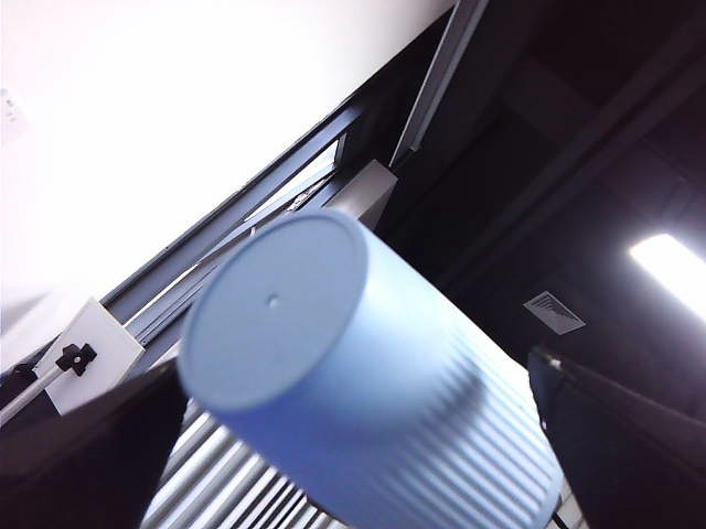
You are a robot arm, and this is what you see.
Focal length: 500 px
* **the surface at (577, 420) z distance from camera:** 9.8 cm
* **the surface at (216, 418) observed depth:** 9.9 cm
* **the pale blue ribbed cup @ (364, 385) depth (from camera):** 9.7 cm
